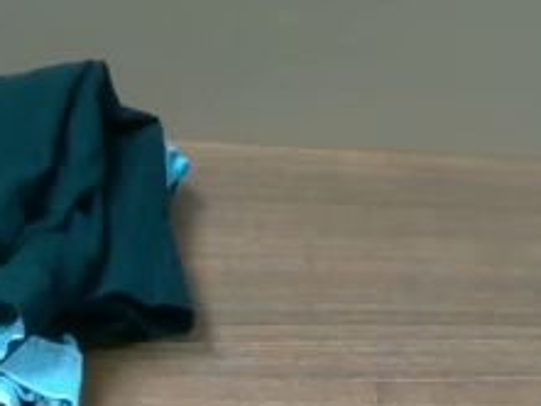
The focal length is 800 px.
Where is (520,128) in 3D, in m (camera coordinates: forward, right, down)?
(0.624, 0.198, -0.059)

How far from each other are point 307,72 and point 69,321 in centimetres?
30.1

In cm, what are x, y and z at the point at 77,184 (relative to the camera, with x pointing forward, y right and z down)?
(40.6, -9.7, -0.9)

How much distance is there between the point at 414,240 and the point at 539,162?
18.8 centimetres

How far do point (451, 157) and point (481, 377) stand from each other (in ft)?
0.887

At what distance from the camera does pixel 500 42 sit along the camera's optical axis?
1.933ft

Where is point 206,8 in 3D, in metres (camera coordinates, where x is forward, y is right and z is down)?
(0.574, -0.045, -0.138)

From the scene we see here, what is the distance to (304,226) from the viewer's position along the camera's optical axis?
51.3 centimetres

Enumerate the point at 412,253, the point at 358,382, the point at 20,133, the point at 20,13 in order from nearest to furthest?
the point at 358,382, the point at 20,133, the point at 412,253, the point at 20,13

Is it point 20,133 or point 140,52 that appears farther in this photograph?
point 140,52

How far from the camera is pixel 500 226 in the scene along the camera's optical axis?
1.746ft

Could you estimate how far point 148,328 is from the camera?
0.383m

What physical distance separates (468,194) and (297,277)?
17.8 cm

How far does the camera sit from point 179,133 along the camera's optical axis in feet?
2.046

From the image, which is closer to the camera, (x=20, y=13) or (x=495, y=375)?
(x=495, y=375)

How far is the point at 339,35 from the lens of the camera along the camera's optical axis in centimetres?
58.5

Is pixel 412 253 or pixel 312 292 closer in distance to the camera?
pixel 312 292

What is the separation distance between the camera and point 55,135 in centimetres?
42.3

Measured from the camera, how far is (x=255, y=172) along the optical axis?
22.77 inches

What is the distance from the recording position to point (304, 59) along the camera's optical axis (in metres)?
0.594

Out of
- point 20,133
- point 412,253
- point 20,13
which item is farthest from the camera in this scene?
point 20,13

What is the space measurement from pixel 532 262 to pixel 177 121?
11.25 inches

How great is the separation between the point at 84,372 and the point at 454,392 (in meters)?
0.176
